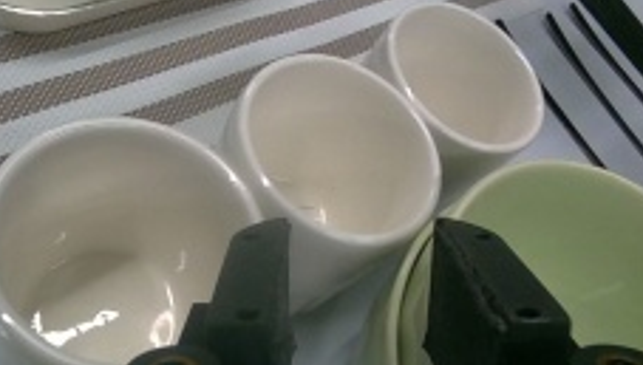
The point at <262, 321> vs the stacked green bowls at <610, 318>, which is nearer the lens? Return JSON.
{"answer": "point at <262, 321>"}
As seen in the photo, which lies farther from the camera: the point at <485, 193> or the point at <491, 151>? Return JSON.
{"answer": "point at <491, 151>"}
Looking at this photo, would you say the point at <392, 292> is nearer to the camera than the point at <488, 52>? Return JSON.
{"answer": true}
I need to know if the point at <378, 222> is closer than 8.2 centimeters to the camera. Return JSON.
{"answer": false}
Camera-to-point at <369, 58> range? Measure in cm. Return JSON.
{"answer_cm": 21}
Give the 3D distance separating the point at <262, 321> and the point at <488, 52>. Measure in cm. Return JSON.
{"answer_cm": 19}
